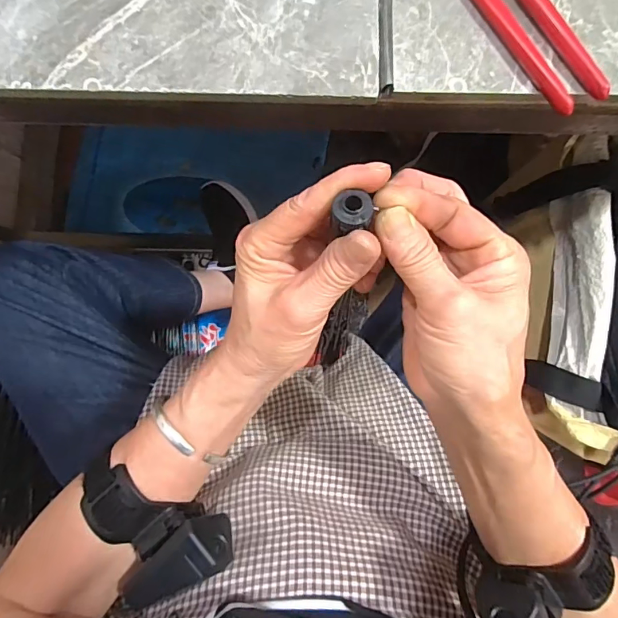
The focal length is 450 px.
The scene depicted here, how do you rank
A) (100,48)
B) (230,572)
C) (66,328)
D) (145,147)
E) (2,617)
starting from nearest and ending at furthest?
(2,617) < (100,48) < (230,572) < (66,328) < (145,147)

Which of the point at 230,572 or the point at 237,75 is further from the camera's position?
the point at 230,572

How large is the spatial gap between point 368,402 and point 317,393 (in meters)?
0.062

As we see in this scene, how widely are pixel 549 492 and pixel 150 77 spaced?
0.349 meters

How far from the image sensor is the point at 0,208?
0.897 metres

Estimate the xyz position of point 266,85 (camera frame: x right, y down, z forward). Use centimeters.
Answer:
(-2.8, -14.9, 28.9)

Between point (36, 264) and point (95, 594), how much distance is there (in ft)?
1.196

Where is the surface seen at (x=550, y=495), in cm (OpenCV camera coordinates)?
(13.1, 10.0, 24.3)

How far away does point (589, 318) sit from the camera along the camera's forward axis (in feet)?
1.528

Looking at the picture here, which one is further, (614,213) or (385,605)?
(614,213)

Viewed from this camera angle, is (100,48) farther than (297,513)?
No

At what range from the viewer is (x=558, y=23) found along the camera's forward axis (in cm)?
27.7

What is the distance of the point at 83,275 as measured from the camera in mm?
552

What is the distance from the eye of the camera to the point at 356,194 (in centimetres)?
20.2

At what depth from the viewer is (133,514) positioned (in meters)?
0.273

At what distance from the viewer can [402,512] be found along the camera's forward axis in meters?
0.378

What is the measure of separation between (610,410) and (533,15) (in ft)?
1.242

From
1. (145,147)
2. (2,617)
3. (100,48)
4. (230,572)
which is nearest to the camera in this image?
(2,617)

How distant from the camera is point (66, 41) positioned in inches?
11.56

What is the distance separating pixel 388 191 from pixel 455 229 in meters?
0.040

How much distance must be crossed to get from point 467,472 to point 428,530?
5.98 inches

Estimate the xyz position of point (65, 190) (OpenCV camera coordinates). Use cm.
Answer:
(-57.2, -28.3, 105.4)

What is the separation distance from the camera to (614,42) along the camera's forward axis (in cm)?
28.6
